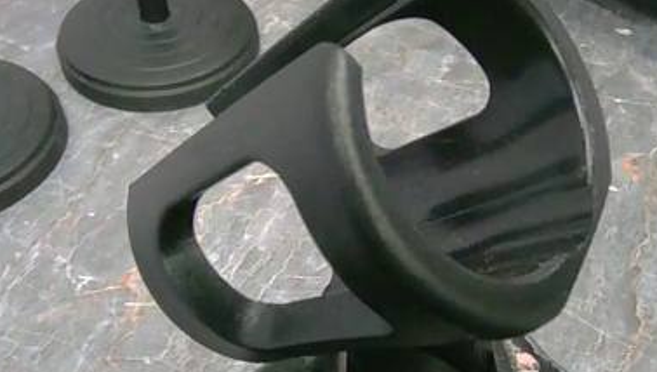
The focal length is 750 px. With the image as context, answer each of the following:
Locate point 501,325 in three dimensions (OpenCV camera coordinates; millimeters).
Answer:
(22, 17, 91)

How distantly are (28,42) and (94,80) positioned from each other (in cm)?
7.0

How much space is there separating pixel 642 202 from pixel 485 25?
11.73 inches

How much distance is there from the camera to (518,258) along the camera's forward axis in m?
0.111

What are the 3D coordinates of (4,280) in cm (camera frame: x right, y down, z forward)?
(-14.1, 4.2, 34.9)

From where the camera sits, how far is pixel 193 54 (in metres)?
0.429

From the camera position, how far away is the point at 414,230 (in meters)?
0.085

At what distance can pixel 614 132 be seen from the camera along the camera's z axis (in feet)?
1.334

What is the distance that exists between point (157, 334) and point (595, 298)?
0.640 ft

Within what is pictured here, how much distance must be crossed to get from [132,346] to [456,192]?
0.233 m

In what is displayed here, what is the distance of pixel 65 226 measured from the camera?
36.9 cm

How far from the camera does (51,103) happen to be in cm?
40.9

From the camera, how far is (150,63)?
0.425 meters

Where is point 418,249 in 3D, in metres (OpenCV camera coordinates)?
(0.010, 0.007, 0.084)

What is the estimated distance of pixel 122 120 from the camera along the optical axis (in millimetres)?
419

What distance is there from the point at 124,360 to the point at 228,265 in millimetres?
61

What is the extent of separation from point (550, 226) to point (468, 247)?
0.015 meters

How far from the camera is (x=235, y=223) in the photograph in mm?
369

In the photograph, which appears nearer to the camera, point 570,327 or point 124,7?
point 570,327
